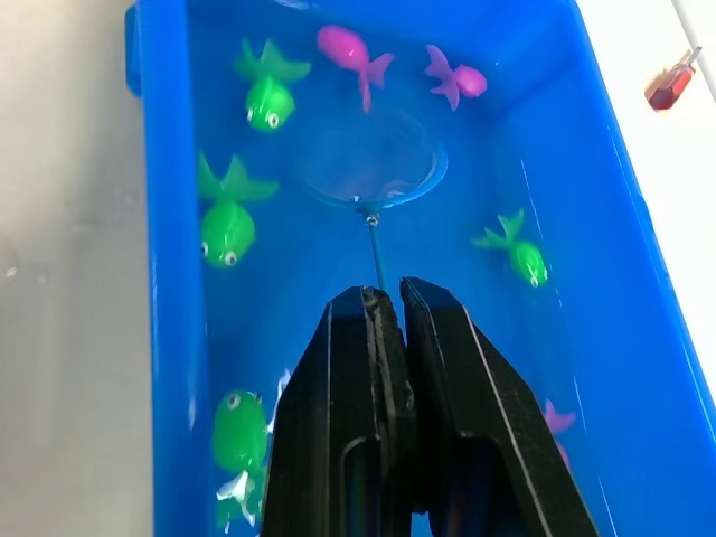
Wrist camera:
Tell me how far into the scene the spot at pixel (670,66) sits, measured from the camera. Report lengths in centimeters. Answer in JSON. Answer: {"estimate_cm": 36.6}
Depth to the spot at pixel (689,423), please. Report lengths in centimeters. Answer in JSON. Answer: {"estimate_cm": 16.4}
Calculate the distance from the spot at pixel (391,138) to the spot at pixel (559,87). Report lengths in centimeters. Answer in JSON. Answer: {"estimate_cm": 8.7}
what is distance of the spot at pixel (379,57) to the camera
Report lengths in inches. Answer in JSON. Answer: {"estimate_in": 8.0}
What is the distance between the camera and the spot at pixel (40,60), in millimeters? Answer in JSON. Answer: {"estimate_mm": 152}
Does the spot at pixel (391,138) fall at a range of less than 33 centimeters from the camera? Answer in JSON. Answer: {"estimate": true}
